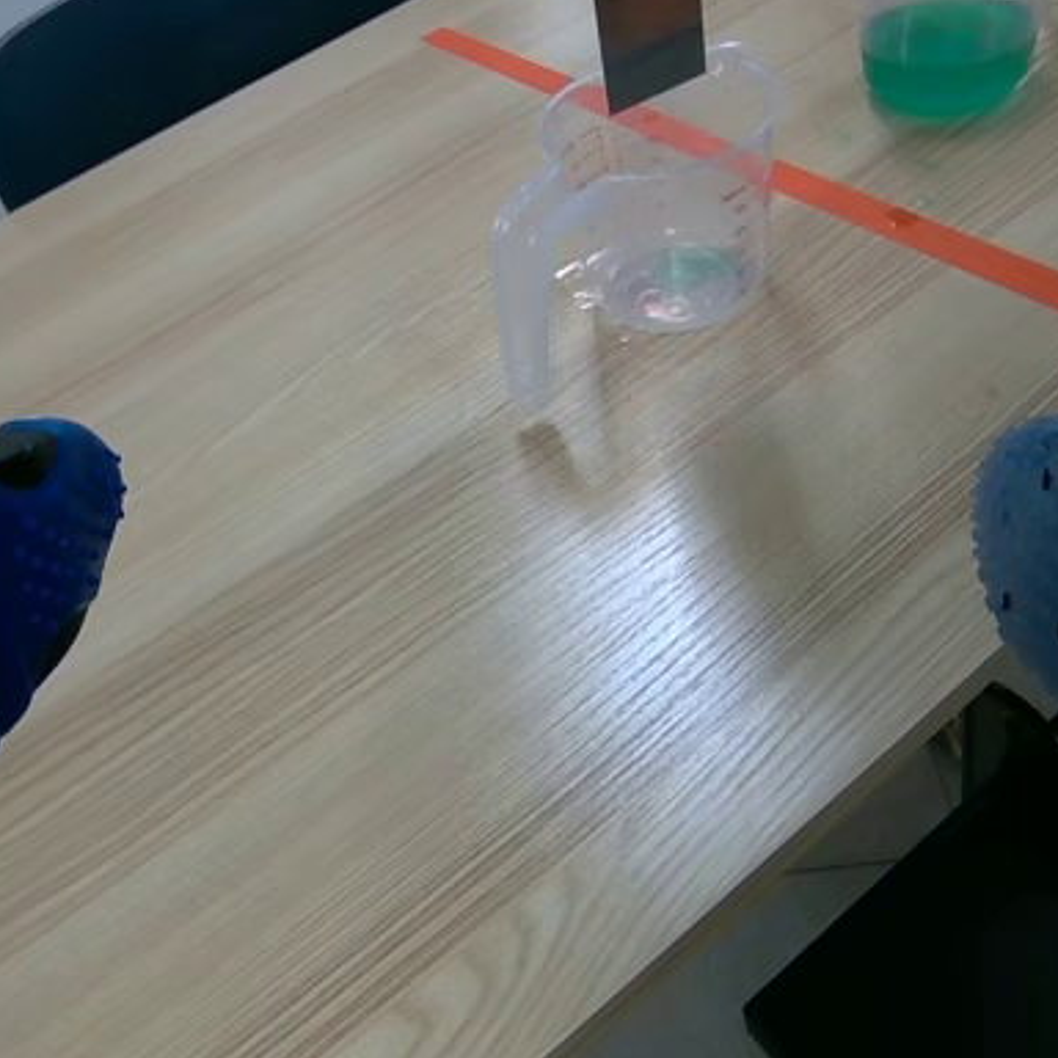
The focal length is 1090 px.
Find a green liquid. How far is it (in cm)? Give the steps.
Pixel: (946, 59)
Endpoints: (863, 59), (1031, 59)
Size in pixels = 1031 - 863 = 168 px
Real size ~ 7.3 cm
Depth = focal length * real size / size in pixels = 1090 * 7.3 / 168 = 47.4 cm
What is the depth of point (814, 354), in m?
0.418
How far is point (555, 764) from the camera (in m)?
0.323
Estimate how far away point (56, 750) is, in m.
0.373
